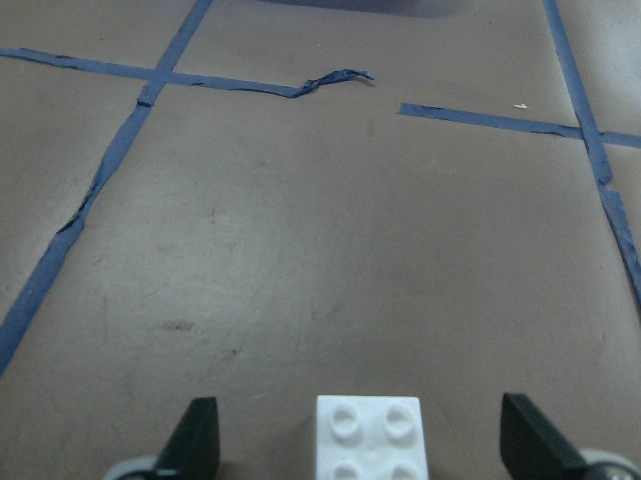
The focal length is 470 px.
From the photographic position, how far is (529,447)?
125 millimetres

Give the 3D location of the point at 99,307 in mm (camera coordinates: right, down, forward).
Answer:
(-85, 26, 177)

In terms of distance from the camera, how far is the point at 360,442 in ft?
0.440

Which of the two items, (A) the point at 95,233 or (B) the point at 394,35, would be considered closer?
(A) the point at 95,233

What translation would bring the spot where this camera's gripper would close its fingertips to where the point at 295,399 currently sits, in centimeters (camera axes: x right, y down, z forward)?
(-2.1, -0.2, 0.1)

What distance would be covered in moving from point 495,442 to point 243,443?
84mm

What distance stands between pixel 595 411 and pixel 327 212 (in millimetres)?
129

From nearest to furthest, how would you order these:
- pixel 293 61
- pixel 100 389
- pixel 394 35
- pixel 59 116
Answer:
1. pixel 100 389
2. pixel 59 116
3. pixel 293 61
4. pixel 394 35

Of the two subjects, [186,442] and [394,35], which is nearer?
[186,442]

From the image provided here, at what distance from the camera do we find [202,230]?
0.661ft

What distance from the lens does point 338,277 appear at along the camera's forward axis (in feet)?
0.628

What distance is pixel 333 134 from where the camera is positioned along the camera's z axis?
0.242 metres

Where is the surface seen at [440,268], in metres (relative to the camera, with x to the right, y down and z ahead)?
(0.050, 0.012, 0.197)

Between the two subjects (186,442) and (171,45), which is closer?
(186,442)

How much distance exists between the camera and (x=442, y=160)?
235 millimetres

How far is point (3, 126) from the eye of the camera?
23.2cm

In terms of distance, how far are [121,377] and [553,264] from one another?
0.178 metres

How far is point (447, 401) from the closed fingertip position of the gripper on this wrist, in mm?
32

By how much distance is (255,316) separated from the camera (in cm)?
17.9

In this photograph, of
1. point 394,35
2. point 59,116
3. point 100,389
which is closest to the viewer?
point 100,389

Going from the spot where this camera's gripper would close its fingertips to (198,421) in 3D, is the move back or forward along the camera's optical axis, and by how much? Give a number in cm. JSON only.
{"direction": "back", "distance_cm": 3.1}

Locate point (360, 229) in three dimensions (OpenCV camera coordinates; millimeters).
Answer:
(17, -5, 207)

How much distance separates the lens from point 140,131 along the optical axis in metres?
0.235

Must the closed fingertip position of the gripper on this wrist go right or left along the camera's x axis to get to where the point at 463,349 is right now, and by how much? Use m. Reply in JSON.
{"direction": "right", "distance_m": 0.041}

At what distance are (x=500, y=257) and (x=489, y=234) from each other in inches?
0.49

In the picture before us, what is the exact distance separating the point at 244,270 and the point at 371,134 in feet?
0.339

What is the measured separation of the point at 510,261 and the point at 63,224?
0.631ft
